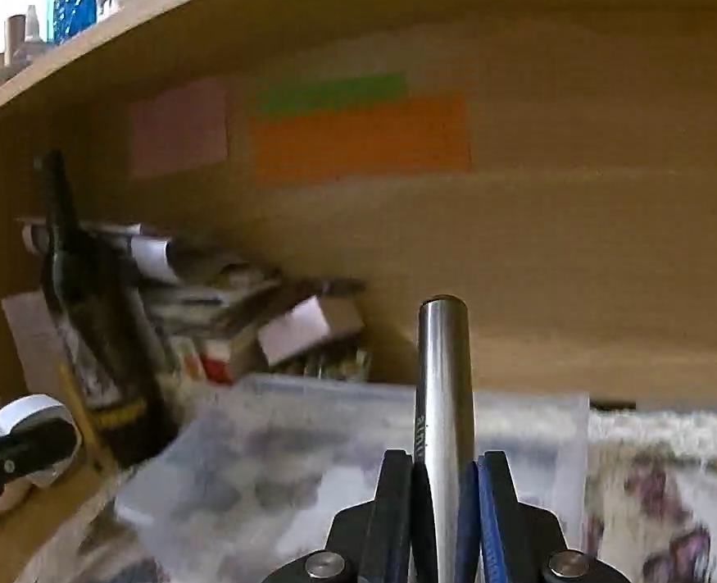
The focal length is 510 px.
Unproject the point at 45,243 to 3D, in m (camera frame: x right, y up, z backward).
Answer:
(-0.329, 0.058, -0.456)

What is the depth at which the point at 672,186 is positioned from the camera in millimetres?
336

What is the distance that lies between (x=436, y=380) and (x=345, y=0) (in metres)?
0.249

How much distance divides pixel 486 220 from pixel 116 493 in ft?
1.301

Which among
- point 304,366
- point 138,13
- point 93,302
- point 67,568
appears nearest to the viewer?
point 138,13

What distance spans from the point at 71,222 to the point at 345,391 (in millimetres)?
275

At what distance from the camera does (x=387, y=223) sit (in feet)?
1.476

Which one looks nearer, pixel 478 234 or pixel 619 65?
pixel 619 65

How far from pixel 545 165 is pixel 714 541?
0.303 m

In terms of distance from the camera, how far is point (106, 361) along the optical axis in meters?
0.396

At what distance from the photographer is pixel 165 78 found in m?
0.430

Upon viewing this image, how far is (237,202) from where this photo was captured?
0.506 m

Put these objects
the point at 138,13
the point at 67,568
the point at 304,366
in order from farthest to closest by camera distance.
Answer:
the point at 304,366 > the point at 67,568 > the point at 138,13

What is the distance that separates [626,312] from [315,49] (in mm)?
355

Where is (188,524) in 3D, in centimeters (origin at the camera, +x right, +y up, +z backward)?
(-13.3, -16.8, -33.6)

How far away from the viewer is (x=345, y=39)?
403 millimetres

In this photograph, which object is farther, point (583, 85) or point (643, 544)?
point (583, 85)

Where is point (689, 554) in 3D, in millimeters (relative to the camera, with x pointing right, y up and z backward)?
(193, -155, -224)

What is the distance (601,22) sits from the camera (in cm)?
31.5

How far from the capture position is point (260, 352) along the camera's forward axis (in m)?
0.465

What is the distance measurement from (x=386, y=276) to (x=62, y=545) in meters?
0.375

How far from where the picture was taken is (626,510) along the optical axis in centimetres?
27.2

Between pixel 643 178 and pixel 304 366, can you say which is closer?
pixel 643 178
